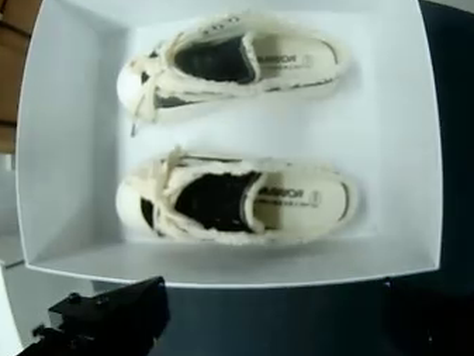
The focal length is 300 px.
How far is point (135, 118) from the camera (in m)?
0.34
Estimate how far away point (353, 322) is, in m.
0.35
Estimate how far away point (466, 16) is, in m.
0.34
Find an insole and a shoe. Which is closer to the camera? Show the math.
Insole: at (297, 200), depth ≈ 31.4 cm
Shoe: at (184, 196), depth ≈ 28.2 cm
Comparison: 28.2 < 31.4
Closer to the camera: shoe
